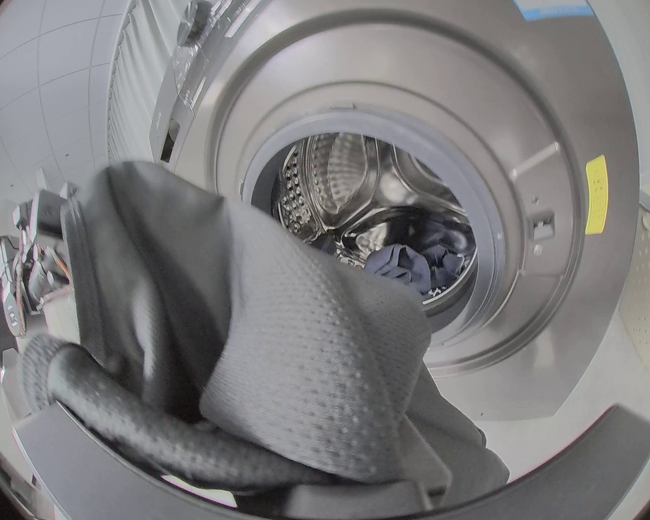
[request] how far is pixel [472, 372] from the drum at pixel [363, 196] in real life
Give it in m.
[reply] 0.415 m
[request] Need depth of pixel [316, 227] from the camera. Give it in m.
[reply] 0.600 m
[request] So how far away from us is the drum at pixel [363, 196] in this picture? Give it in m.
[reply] 0.469 m
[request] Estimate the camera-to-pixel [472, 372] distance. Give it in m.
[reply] 0.224 m
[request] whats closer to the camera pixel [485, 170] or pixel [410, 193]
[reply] Pixel [485, 170]
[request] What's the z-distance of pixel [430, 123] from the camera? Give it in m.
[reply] 0.110 m
